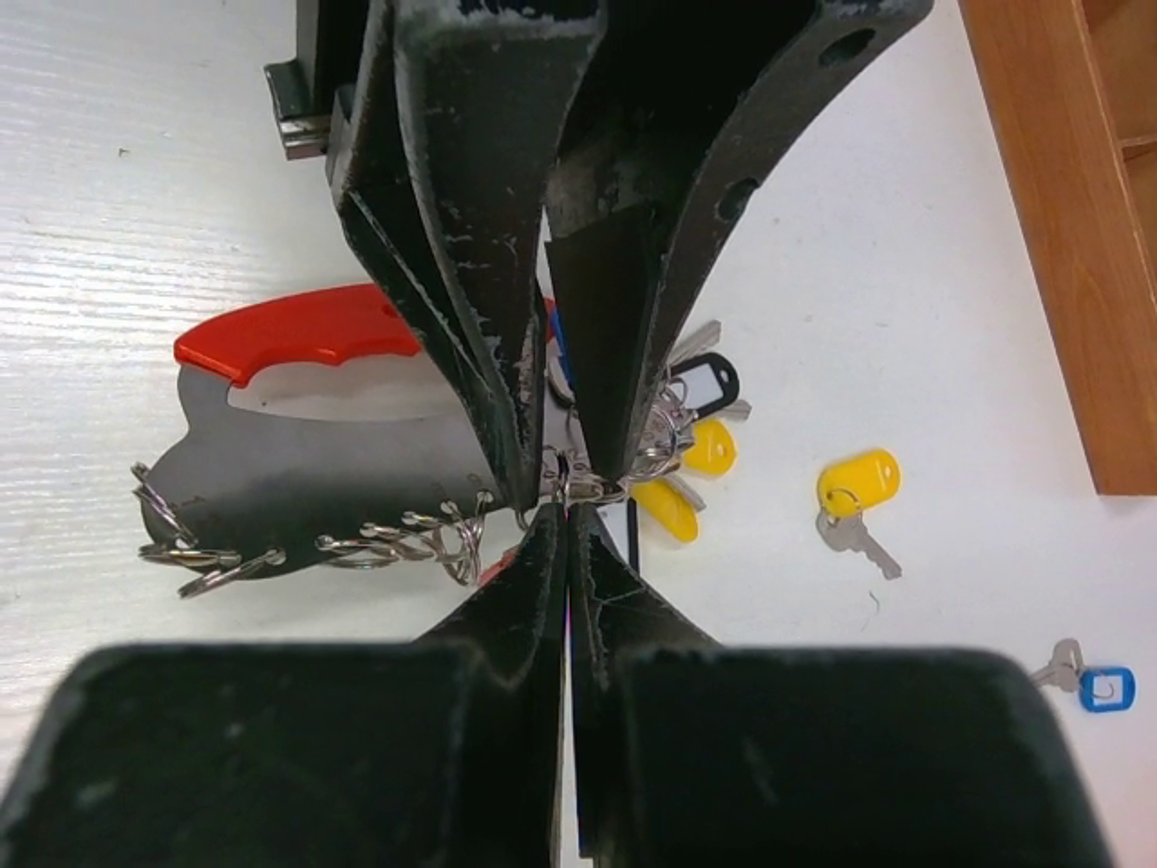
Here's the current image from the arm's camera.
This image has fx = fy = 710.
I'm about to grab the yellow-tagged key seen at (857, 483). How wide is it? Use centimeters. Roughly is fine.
approximately 2 cm
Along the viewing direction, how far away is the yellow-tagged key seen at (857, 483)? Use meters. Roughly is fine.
approximately 0.30 m
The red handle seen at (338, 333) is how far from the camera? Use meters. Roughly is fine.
approximately 0.19 m
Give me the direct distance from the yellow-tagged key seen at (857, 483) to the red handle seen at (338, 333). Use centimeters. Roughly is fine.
approximately 22 cm
